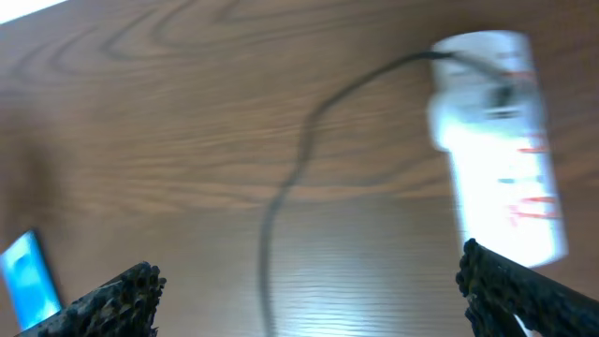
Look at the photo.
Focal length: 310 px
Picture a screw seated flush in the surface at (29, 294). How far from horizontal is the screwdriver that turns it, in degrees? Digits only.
88
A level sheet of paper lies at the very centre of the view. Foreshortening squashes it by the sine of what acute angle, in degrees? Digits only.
72
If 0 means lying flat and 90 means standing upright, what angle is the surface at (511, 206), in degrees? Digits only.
1
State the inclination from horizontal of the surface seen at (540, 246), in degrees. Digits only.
24
